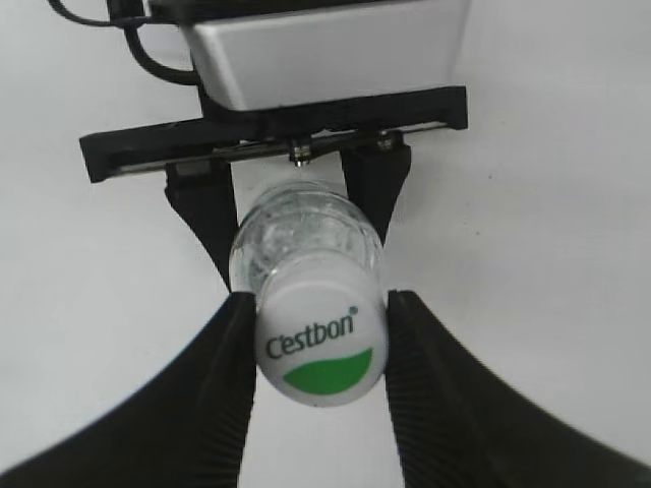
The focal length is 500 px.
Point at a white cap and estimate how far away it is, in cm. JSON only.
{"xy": [321, 340], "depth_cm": 10.6}
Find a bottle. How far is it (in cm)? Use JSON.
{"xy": [331, 314], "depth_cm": 10.4}
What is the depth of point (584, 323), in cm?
31.0
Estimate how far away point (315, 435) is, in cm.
30.6
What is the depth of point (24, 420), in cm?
29.4
